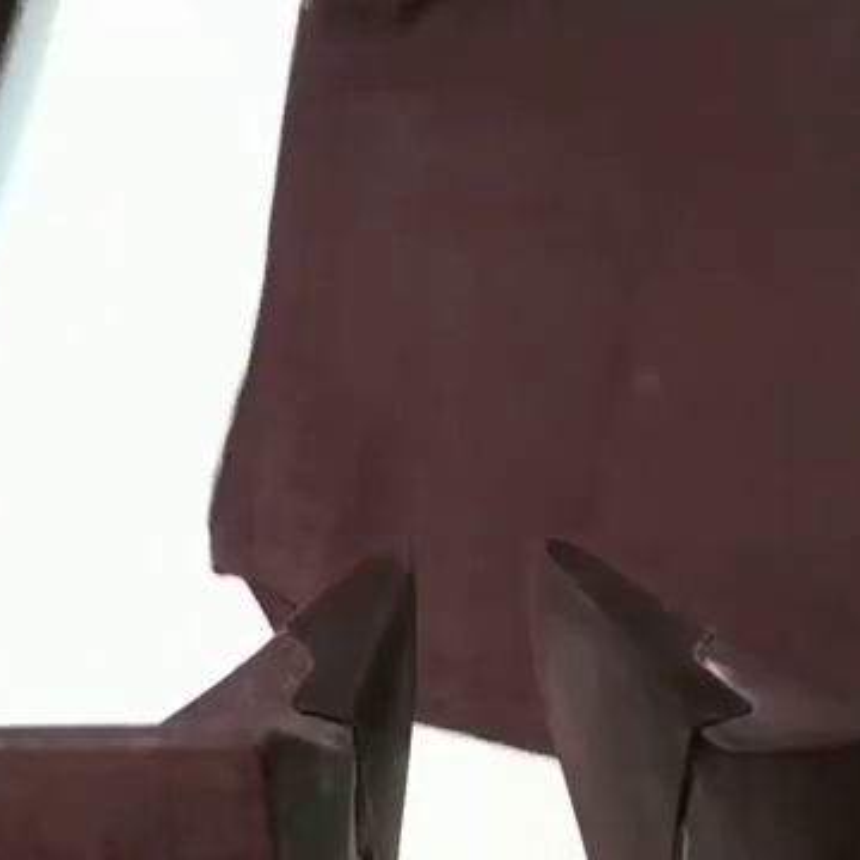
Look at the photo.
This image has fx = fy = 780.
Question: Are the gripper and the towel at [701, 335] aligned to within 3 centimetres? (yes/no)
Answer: no

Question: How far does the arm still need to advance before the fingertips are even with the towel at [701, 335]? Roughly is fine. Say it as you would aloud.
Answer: ten centimetres

